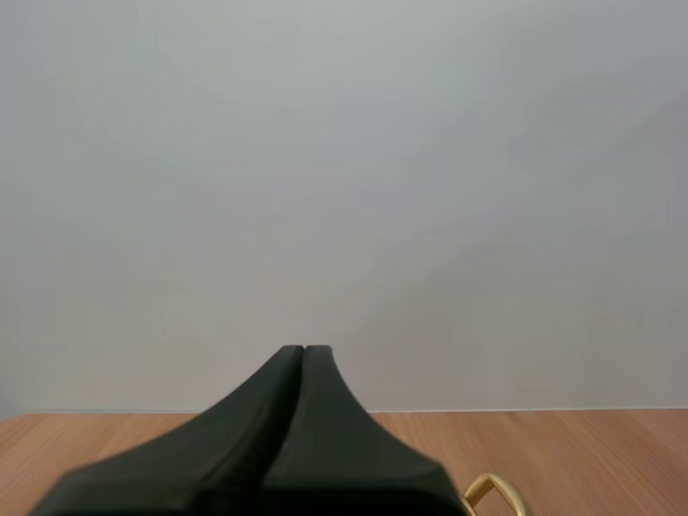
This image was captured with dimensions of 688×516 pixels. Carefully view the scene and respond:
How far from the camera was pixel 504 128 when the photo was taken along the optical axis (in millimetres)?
384

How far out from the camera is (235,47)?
0.355 m

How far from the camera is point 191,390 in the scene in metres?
0.441

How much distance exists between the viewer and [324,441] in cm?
6.4

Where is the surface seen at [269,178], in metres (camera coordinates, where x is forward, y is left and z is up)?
(0.385, 0.076, 0.072)

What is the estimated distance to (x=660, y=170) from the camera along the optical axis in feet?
1.320

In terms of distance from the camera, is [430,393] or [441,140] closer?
[441,140]

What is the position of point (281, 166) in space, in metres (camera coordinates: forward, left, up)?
(0.383, 0.065, 0.083)

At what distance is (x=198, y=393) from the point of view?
1.451ft

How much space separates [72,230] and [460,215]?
36.8 cm

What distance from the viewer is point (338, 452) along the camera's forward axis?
60 millimetres

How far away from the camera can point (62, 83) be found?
0.355 meters

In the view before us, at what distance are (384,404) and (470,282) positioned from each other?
0.163 metres

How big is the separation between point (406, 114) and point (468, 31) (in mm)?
87

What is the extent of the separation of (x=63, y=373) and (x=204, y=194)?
24.6 centimetres

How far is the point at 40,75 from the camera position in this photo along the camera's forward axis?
35.3cm

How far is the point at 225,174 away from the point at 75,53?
156mm

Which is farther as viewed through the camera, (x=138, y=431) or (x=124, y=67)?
(x=138, y=431)

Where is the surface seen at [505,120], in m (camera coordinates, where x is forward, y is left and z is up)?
(0.382, -0.142, 0.125)

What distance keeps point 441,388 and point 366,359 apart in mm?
91
